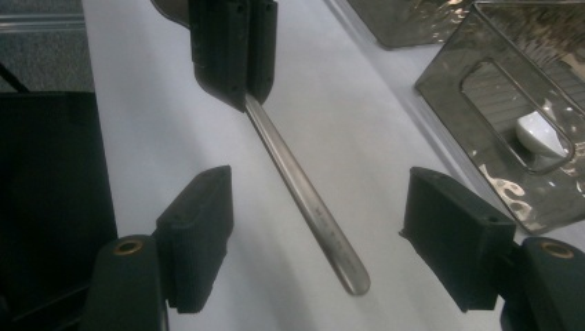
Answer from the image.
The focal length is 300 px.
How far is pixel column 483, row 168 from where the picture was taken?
22 centimetres.
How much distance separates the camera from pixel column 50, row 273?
17 centimetres.
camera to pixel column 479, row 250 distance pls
7 centimetres.
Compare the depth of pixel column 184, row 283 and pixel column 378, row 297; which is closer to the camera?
Pixel column 184, row 283.
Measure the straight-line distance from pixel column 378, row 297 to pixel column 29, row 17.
146 centimetres.
